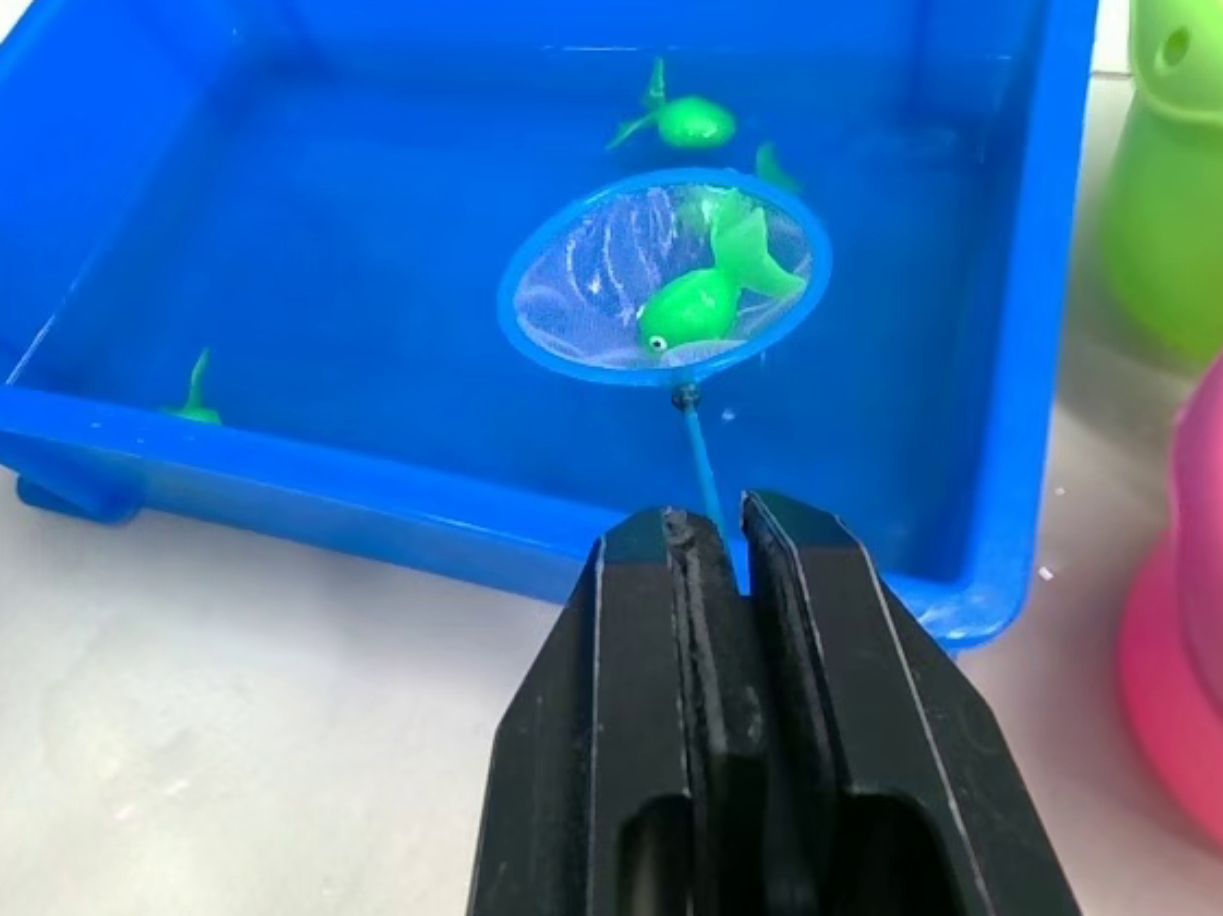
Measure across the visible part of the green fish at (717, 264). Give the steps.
Physical size ≈ 3.5 cm
Endpoints: (639, 313), (766, 235)
Apparent size = √((766 - 639)² + (313 - 235)²) = 149 px
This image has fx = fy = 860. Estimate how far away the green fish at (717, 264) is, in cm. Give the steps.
Depth = focal length · physical size / apparent size = 860 · 3.5 / 149 = 20.2 cm
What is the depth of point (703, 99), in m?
0.264
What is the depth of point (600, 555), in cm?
7.6
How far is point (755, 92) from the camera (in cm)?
26.4
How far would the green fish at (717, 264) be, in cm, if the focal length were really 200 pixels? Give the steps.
Depth = focal length · physical size / apparent size = 200 · 3.5 / 149 = 4.7 cm
